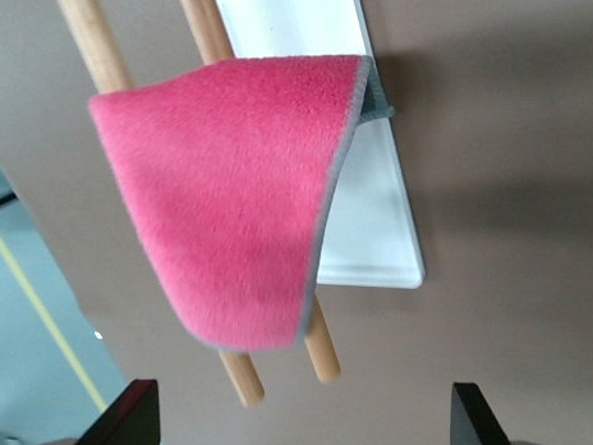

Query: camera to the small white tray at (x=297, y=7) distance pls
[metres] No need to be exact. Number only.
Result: 0.30
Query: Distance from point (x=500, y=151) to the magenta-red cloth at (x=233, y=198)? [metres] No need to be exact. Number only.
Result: 0.16
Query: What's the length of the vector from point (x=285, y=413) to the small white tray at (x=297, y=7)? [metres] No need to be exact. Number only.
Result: 0.42
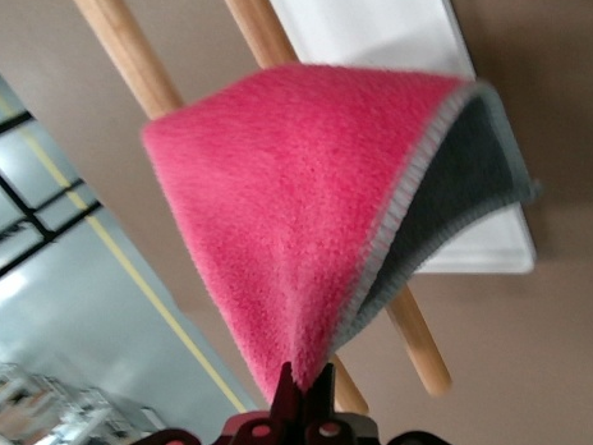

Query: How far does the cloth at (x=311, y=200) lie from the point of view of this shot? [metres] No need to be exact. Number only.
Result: 0.16
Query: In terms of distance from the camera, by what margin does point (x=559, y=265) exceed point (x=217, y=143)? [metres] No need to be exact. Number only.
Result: 0.11
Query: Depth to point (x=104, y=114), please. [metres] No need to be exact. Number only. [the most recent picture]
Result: 0.48
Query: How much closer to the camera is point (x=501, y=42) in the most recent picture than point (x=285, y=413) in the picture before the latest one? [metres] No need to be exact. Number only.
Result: 0.31
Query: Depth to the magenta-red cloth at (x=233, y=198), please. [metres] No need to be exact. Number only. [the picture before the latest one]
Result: 0.24
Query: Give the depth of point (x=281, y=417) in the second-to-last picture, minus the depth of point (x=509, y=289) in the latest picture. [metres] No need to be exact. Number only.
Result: 0.22
